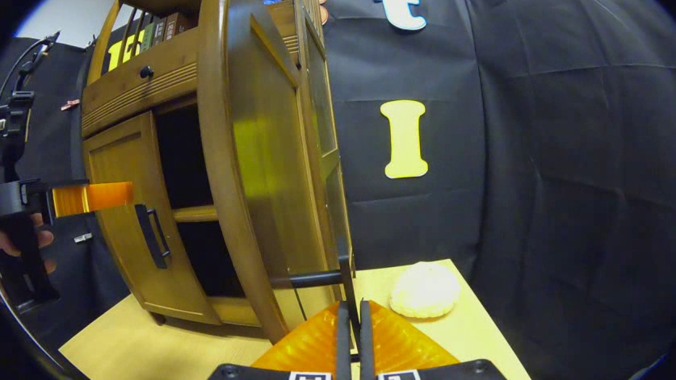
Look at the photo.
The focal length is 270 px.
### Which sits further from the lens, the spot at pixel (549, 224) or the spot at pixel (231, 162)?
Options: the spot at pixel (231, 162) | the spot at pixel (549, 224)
the spot at pixel (549, 224)

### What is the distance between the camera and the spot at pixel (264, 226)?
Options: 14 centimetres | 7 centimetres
14 centimetres

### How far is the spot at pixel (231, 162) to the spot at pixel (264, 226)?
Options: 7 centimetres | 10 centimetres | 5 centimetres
5 centimetres

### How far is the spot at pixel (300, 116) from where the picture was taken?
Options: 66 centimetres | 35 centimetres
35 centimetres

